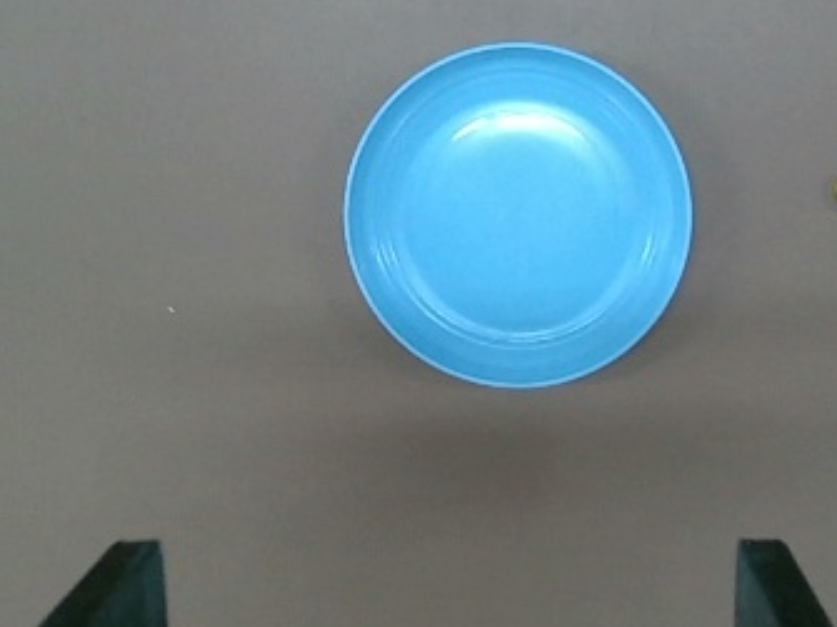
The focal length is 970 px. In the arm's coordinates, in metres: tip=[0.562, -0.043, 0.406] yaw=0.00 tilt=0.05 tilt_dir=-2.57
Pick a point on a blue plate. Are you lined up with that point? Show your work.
Blue plate: pixel (515, 186)
Where the gripper would land: (528, 221)
Gap right in the picture: about -0.007 m
Gap up in the picture: about 0.020 m
Picture right, in the arm's axes = (cos(yaw), sin(yaw)) = (cos(0.00), sin(0.00)) = (1.000, 0.000)
Picture up, in the arm's axes = (-sin(yaw), cos(yaw)) = (0.000, 1.000)
Move = gap right * picture right + gap up * picture up = -0.007 * (1.000, 0.000) + 0.020 * (0.000, 1.000) = (-0.007, 0.020) m
Target = tip + move = (0.562, -0.043) + (-0.007, 0.020) = (0.555, -0.023) m
Length of the move = sqrt((-0.007)^2 + 0.020^2) = 0.021 m
Lined up (within 0.02 m)? 0.021 >= 0.02, so no
